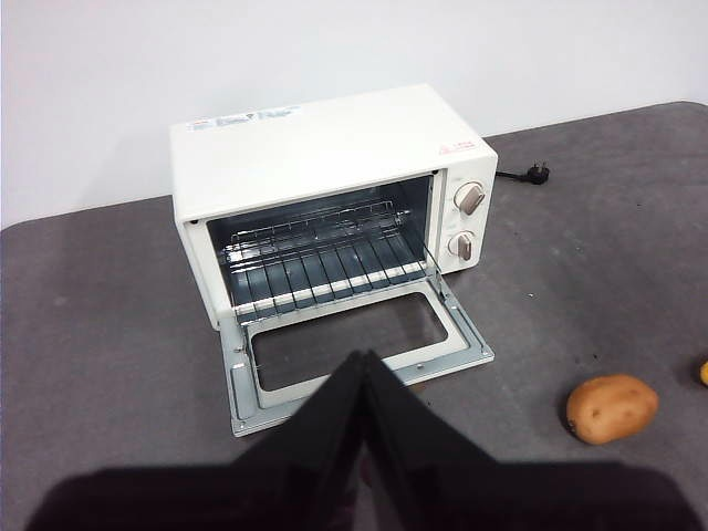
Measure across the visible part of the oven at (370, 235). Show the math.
True size ≈ 35.3 cm
Opposite edges: (196, 283), (488, 203)
Size in pixels = √((488 - 196)² + (283 - 203)²) = 303 px
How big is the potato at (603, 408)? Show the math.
True size ≈ 9.2 cm
Opposite edges: (567, 420), (655, 393)
Size in pixels = √((655 - 567)² + (420 - 393)²) = 92 px
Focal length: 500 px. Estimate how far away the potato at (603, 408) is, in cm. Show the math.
Distance = focal length · true size / size in pixels = 500 · 9.2 / 92 = 50.0 cm
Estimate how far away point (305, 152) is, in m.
0.579
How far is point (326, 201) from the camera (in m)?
0.743
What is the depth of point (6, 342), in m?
0.653
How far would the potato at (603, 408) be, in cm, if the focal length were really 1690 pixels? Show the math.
Distance = focal length · true size / size in pixels = 1690 · 9.2 / 92 = 169.0 cm
